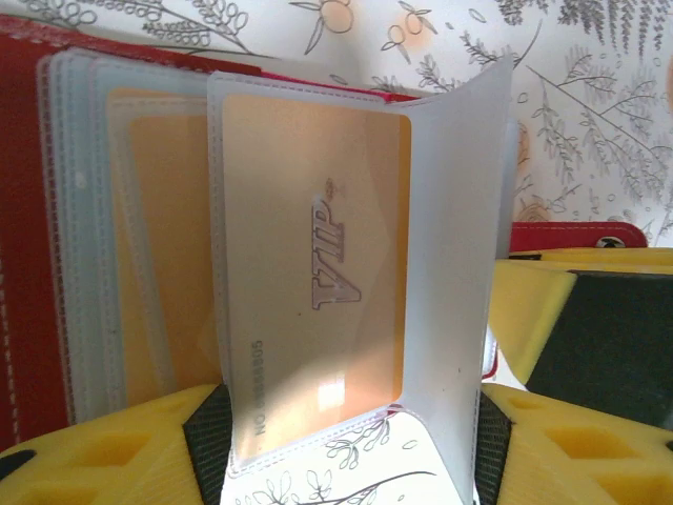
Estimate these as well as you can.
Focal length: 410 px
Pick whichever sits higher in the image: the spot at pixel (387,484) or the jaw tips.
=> the jaw tips
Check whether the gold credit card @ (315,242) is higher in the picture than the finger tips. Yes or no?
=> yes
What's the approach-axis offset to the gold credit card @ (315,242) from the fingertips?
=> roughly 19 millimeters
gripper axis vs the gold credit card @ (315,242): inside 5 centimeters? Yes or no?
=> yes
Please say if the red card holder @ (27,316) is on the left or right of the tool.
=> left
